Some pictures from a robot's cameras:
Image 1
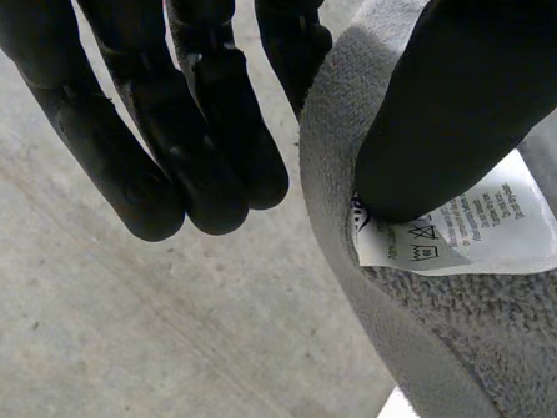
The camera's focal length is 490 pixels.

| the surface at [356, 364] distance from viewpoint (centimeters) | 80.5 |
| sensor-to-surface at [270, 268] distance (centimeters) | 81.2 |
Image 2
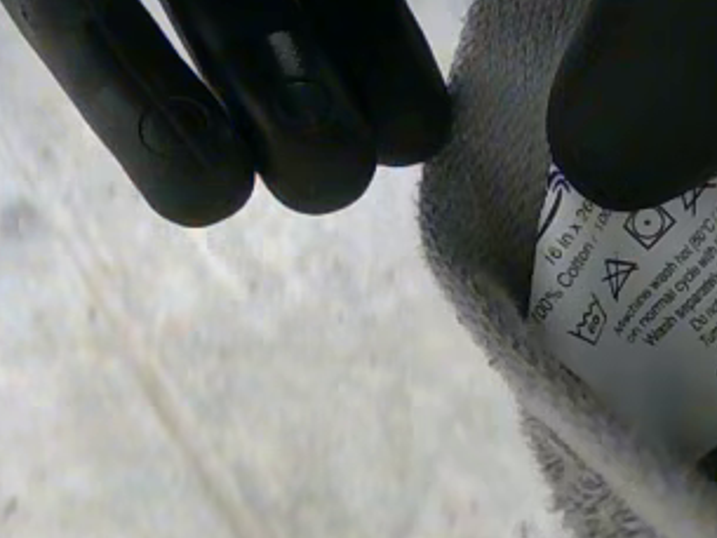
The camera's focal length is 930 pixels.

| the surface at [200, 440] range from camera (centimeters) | 74.0 |
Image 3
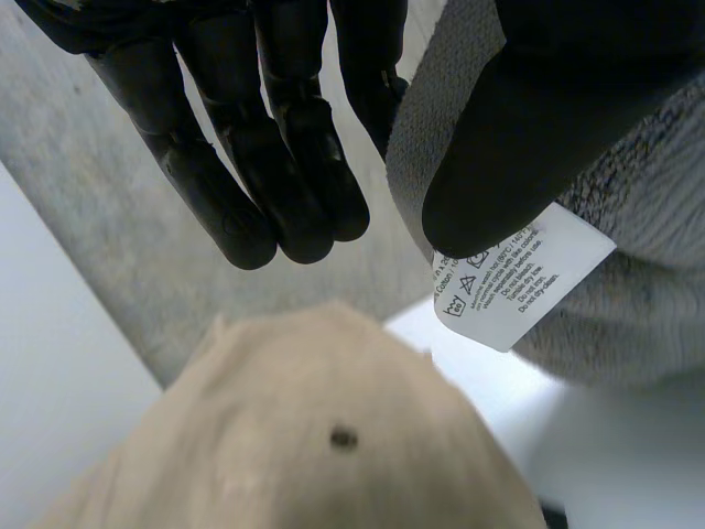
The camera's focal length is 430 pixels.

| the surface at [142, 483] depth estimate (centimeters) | 19.0 |
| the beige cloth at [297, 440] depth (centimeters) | 23.7 |
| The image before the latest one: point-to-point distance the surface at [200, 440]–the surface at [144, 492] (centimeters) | 5.8 |
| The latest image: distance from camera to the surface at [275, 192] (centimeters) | 12.5 |
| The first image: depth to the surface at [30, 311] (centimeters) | 66.7 |
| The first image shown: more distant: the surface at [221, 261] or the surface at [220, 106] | surface at [221, 261] |
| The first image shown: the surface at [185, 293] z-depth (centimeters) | 74.9 |
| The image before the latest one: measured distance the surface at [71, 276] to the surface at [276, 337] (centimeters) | 18.4 |
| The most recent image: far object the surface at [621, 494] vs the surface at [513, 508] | surface at [621, 494] |
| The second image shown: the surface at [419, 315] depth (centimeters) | 85.1 |
